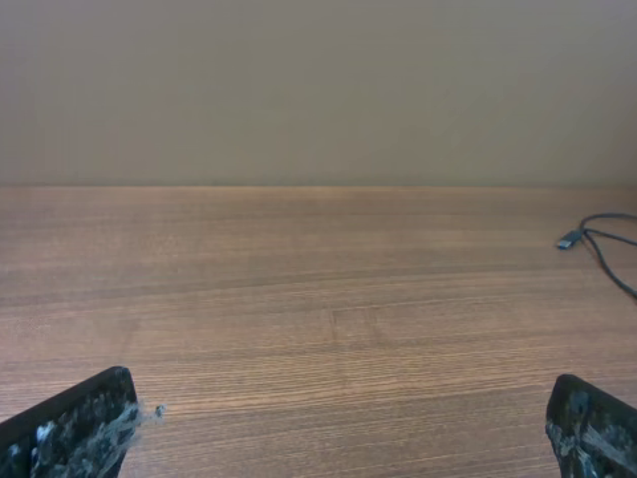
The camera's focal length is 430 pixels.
How far away from the viewer does the spot at pixel [385, 244] sit? Answer in a sentence.
That's 19.3 inches.
What's the z-distance of the spot at pixel [189, 136] from the camera? Tell me briefly.
23.2 inches from the camera.
Report the depth value at the spot at pixel [25, 369]. Tell me briefly.
Roughly 12.6 inches from the viewpoint.
am i right that the spot at pixel [140, 156] is further from camera than the spot at pixel [57, 298]
Write 1 for yes and 0 for no.
1
What's the depth to the spot at pixel [632, 67]? Tell me briefly.
23.7 inches, roughly.
Kindly provide the distance between the spot at pixel [189, 136] and the spot at pixel [632, 67]. Tell me briefly.
About 25.5 inches, straight-line.
What's the z-distance of the spot at pixel [504, 294] from the camera? Tell me briefly.
Estimated at 16.4 inches.
How far apart are the spot at pixel [385, 244] and the spot at pixel [504, 294] in real space, point to point? Tell me briefly.
Around 5.5 inches, point to point.
